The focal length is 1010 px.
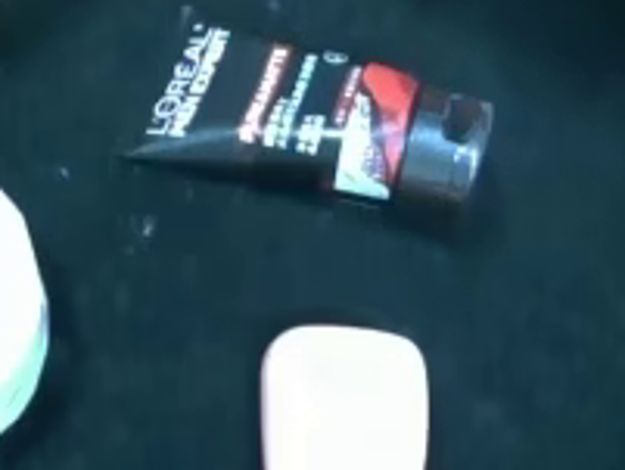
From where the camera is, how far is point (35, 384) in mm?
315

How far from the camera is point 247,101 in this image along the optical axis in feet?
1.20

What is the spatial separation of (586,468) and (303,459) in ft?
0.38

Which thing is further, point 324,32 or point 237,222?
point 324,32

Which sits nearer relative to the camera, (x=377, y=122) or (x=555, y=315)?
(x=377, y=122)

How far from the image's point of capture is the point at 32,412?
31.3 centimetres

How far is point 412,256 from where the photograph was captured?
383 mm

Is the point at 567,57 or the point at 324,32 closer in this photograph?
the point at 324,32

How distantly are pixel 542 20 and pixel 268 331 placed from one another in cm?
20.7

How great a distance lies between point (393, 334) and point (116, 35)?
0.16 metres

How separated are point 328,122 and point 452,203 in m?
0.05

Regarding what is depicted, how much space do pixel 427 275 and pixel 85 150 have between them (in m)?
0.14

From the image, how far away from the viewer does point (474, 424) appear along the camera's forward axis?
0.36 meters

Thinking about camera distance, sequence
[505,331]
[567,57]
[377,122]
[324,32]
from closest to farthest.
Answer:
[377,122], [505,331], [324,32], [567,57]

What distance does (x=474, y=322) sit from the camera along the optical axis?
378mm

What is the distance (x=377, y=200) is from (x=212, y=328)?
0.249 ft

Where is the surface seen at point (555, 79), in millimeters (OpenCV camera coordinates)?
(104, -67, 445)

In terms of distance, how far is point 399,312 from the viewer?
1.215ft

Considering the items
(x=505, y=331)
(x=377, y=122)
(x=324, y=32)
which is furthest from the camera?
(x=324, y=32)

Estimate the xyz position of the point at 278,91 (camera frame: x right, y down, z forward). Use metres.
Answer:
(-0.013, -0.052, 0.367)

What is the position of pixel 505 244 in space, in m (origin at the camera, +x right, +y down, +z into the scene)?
(0.074, 0.004, 0.399)

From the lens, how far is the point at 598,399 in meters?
0.38

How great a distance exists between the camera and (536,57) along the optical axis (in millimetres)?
448
